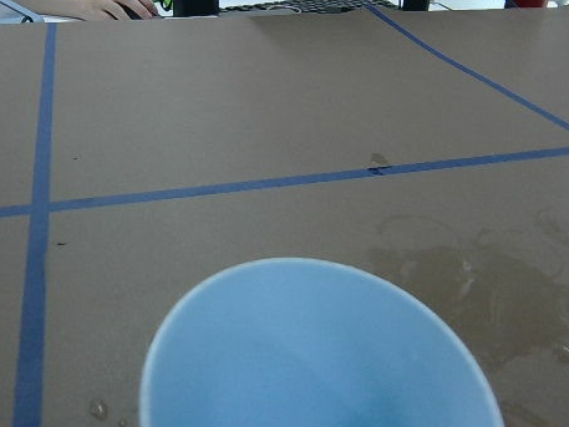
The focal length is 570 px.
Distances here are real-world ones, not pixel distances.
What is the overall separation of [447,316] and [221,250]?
115 millimetres

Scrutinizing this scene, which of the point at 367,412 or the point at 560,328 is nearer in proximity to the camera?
the point at 367,412

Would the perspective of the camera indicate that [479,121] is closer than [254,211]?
No

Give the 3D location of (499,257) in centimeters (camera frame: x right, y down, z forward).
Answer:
(11.4, 2.3, 31.6)

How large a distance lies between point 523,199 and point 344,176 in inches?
4.36

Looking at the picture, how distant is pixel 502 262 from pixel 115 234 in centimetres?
20.6

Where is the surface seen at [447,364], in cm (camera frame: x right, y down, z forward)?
(4.3, 4.0, 15.9)

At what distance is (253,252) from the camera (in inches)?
11.89

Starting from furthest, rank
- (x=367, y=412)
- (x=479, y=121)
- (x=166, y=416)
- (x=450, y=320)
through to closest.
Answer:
(x=479, y=121) > (x=450, y=320) > (x=367, y=412) > (x=166, y=416)

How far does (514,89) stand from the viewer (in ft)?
1.766

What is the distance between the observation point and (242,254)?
0.299 m

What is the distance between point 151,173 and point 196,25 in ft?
1.150

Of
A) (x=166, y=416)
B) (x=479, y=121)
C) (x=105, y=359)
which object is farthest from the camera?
(x=479, y=121)

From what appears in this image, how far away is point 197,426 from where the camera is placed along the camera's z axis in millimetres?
160

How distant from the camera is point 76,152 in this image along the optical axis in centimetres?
37.7

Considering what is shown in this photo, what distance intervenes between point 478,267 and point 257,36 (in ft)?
1.362

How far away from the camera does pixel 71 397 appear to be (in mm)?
217

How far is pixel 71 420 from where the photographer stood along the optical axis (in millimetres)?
209

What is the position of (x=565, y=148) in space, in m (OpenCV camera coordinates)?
(0.207, -0.048, 0.437)

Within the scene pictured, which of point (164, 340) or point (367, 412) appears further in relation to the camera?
point (367, 412)

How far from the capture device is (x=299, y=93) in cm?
49.5

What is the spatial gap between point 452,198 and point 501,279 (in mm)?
77

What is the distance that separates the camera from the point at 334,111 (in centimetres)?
46.5
